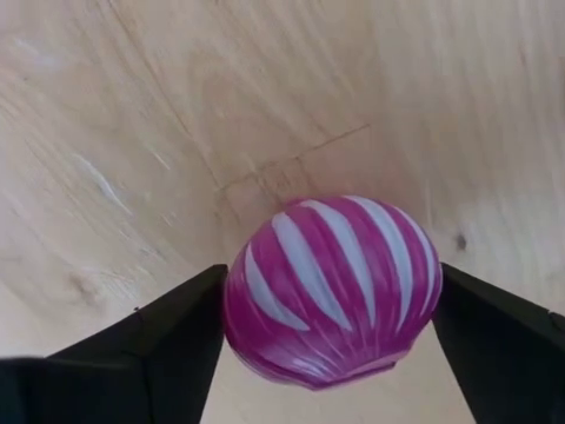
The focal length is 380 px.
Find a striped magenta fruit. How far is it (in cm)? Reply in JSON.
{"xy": [333, 282], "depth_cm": 7.6}
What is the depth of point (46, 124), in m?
0.111
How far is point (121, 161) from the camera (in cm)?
11.6
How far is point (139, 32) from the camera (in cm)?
9.9
